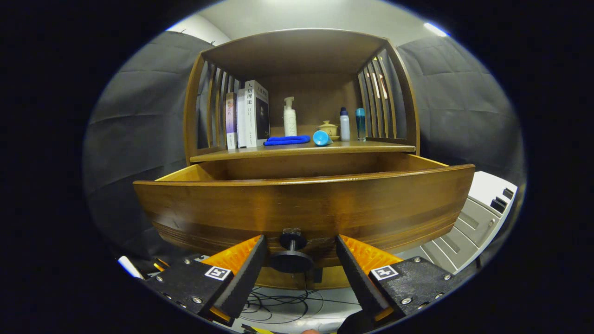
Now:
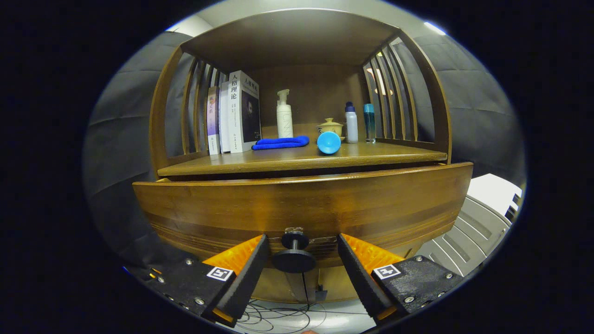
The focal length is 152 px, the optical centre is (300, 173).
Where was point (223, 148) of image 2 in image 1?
[240, 144]
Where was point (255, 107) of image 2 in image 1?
[265, 110]
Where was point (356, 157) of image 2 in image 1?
[337, 147]
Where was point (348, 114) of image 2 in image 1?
[342, 117]
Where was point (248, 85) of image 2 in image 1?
[260, 92]
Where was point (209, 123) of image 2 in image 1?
[228, 123]
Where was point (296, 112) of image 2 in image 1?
[300, 115]
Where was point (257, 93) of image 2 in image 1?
[267, 99]
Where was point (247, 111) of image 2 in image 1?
[260, 114]
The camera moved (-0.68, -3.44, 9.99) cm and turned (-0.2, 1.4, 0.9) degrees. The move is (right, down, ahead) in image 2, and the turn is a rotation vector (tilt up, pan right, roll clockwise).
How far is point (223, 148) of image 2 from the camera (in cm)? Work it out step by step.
Match in image 1: (240, 144)
Lens distortion: too large to triangulate
Depth by eye: about 37.7 cm
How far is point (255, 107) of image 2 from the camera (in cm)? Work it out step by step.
Match in image 1: (265, 110)
Lens distortion: too large to triangulate
Depth by eye: about 43.9 cm
